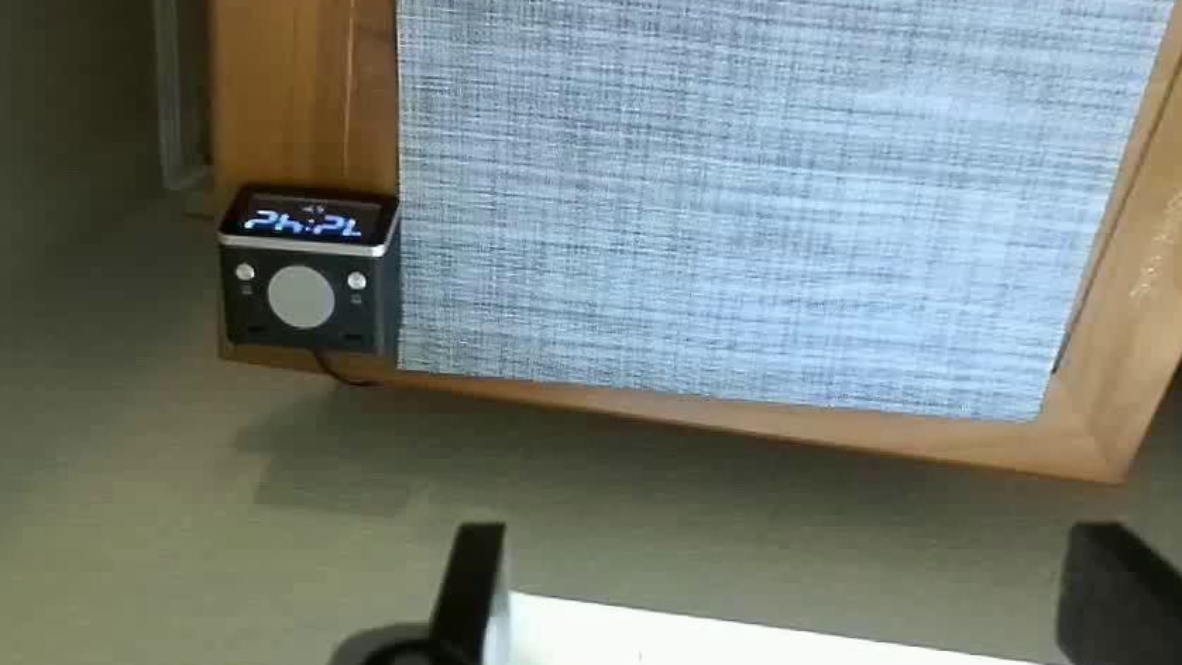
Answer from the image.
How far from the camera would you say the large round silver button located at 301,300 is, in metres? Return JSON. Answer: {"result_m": 0.617}
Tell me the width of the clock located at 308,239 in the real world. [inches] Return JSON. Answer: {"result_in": 4.1}
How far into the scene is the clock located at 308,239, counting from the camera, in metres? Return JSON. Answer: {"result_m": 0.609}
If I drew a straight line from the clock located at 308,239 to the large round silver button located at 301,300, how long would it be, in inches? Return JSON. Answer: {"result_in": 1.4}
